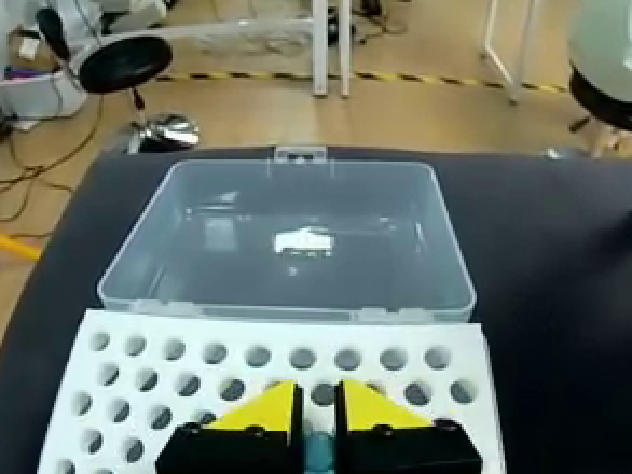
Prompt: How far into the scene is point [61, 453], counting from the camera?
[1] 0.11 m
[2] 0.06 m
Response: 1

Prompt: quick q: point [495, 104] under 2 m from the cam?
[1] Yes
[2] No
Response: 1

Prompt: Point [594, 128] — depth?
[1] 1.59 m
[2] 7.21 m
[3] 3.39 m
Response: 1

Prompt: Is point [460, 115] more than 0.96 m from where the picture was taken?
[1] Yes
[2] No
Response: 1

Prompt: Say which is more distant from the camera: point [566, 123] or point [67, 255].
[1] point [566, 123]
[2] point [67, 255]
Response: 1

